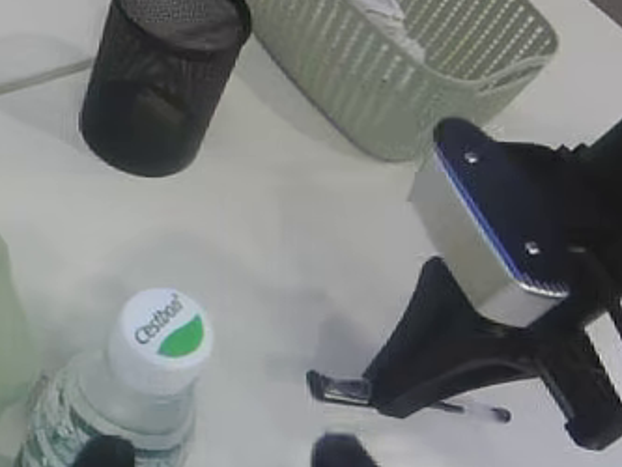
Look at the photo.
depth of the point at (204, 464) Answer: 18.1 inches
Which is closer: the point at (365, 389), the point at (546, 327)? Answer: the point at (546, 327)
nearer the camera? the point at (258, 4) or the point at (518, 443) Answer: the point at (518, 443)
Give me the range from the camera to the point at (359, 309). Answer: 22.5 inches
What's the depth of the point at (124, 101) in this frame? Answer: 20.9 inches
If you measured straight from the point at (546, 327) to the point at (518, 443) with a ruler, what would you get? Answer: 7.3 inches
